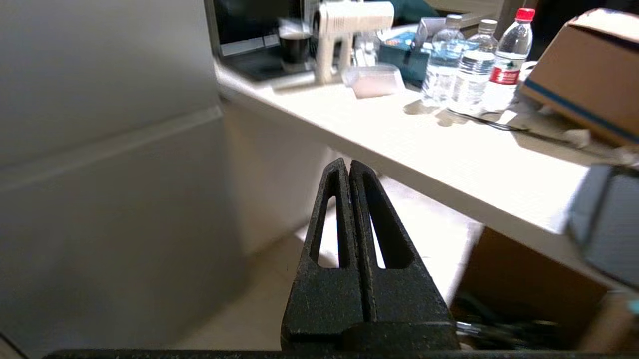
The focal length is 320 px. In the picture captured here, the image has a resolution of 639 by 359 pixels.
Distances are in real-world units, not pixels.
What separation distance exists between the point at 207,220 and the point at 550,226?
851mm

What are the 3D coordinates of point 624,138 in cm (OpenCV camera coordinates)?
(56.1, -7.3, 58.5)

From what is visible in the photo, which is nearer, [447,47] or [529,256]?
[447,47]

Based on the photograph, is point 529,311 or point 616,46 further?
point 529,311

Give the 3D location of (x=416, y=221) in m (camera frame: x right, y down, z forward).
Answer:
(0.485, 0.212, 1.619)

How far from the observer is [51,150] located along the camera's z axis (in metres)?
0.62

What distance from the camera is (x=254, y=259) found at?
138.4cm

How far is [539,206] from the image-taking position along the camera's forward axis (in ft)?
1.57

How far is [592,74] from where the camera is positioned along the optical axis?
1.921 ft

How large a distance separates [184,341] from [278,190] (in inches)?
24.67

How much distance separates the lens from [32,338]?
0.75 meters

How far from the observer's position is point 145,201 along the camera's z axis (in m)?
0.81

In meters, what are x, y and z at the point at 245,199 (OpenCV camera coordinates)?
(-0.268, 0.074, 1.173)

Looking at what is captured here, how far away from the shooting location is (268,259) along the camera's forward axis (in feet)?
4.58

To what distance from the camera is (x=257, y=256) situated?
54.40 inches

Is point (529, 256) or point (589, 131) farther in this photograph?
point (529, 256)

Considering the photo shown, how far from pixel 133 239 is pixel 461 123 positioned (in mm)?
841

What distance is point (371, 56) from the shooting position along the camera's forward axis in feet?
2.87

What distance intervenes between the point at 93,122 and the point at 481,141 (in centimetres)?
78.1

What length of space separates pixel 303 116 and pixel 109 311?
2.458ft

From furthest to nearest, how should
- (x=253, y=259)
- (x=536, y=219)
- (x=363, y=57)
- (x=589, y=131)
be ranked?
(x=253, y=259)
(x=363, y=57)
(x=589, y=131)
(x=536, y=219)

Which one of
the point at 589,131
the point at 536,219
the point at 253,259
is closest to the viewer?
the point at 536,219

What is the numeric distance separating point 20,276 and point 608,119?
1.22m
